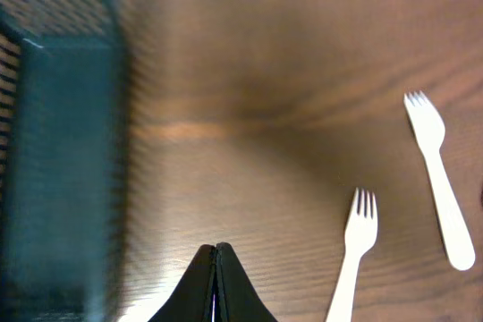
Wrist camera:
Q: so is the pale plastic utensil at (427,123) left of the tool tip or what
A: No
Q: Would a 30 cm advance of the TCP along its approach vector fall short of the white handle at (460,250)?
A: No
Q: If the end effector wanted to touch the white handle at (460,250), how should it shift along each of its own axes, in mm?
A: Right: 219 mm, then down: 109 mm, then forward: 129 mm
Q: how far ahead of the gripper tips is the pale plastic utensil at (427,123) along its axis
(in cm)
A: 19.0 cm
